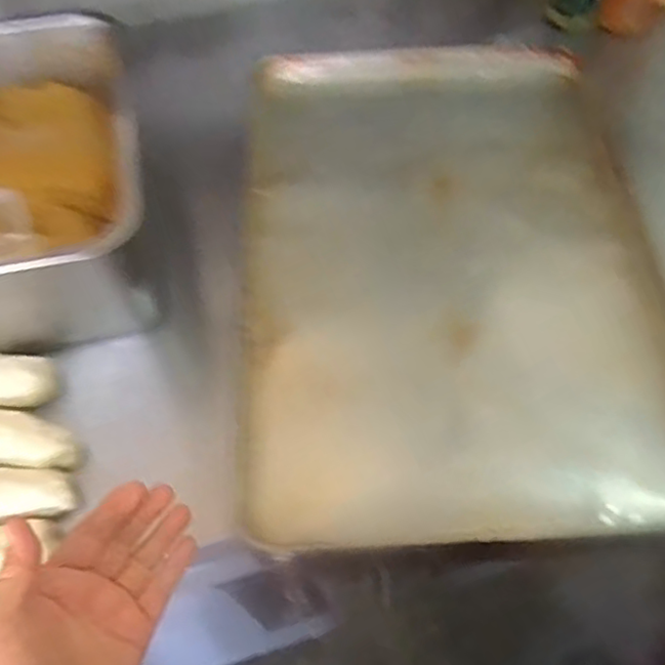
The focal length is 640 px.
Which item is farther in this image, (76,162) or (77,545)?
(76,162)

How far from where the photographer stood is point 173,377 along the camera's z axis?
2.437 ft

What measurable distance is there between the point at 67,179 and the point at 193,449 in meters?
0.31

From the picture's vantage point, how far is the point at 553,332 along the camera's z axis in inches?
23.49

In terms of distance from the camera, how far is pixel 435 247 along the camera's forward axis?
682mm

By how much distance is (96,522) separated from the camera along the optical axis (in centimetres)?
37.3

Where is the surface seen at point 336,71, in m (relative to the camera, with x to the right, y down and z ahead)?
(0.008, -0.304, 0.788)

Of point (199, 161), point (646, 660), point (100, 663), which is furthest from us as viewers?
point (646, 660)

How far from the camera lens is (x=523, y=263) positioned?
25.55 inches

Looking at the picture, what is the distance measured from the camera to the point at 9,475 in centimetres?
59.4

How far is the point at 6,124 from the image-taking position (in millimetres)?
754

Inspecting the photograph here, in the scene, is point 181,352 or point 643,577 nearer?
point 181,352

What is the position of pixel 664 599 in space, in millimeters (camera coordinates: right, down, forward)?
(651, 524, 1156)

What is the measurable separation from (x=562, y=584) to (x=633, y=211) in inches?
33.98

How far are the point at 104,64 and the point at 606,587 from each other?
1.21 meters

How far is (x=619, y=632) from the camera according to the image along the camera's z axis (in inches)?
45.34

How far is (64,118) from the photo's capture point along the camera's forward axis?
0.77m

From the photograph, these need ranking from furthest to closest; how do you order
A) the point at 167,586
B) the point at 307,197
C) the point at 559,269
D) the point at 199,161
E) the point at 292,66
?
the point at 199,161 → the point at 292,66 → the point at 307,197 → the point at 559,269 → the point at 167,586

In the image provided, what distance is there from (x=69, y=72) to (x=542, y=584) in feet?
3.80

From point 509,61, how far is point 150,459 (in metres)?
0.63

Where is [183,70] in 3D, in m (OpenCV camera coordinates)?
(-0.200, -0.357, 0.946)

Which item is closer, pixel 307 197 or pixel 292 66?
pixel 307 197

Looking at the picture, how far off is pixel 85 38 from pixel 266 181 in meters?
0.26
